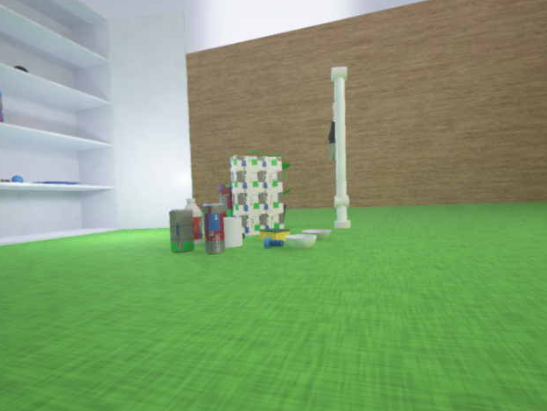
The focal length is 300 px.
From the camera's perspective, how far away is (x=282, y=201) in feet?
4.134

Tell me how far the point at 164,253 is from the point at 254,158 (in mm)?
535

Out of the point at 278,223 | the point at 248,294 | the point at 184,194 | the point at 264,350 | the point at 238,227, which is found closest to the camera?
the point at 264,350

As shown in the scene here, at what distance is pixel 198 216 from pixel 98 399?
2.700 ft

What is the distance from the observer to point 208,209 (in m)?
0.792

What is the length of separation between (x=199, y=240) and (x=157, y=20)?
1.443 meters

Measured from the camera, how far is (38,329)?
346 mm

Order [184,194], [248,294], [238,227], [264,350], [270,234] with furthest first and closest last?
1. [184,194]
2. [270,234]
3. [238,227]
4. [248,294]
5. [264,350]

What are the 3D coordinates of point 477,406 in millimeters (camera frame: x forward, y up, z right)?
(191, -128, 130)

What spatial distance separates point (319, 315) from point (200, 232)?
74.3 centimetres

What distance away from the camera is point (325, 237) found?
0.971m

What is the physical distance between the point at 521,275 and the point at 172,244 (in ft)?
2.537

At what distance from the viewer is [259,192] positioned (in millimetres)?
1216

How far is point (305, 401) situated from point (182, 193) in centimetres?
165.9

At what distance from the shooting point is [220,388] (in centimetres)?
22.0

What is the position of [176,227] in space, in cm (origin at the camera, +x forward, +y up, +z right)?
(84.4, -6.2, -27.2)

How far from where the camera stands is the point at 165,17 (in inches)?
68.54

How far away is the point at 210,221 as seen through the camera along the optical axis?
79.2cm

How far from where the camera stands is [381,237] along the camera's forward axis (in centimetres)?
97.9

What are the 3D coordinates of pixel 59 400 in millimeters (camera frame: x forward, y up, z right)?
(215, -139, -153)

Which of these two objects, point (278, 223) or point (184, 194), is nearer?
point (278, 223)

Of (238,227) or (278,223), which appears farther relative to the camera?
(278,223)
